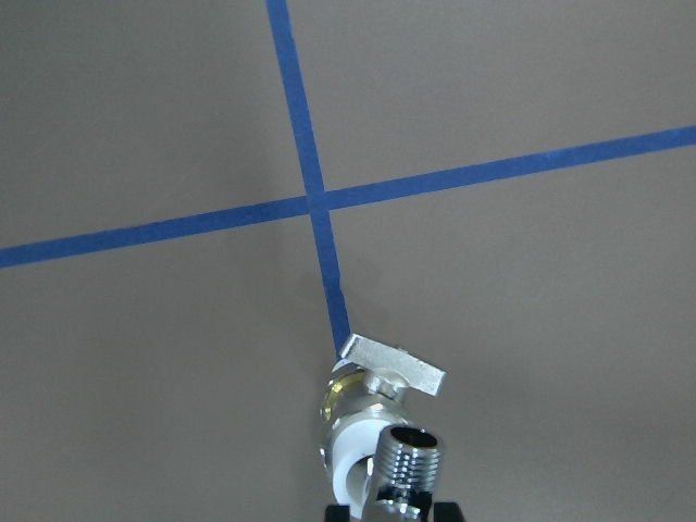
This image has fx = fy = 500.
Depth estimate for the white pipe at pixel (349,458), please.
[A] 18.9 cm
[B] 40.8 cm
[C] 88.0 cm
A
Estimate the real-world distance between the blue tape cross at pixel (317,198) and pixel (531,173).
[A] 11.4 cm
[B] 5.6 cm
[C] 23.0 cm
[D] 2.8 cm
A
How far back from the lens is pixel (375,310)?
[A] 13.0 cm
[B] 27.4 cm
B
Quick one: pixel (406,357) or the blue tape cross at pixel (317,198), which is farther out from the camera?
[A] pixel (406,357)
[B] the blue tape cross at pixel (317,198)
B
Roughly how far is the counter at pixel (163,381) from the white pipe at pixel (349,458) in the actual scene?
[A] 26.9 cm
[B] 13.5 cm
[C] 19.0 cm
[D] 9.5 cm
B
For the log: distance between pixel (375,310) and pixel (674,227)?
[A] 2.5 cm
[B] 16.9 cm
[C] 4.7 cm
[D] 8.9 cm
B
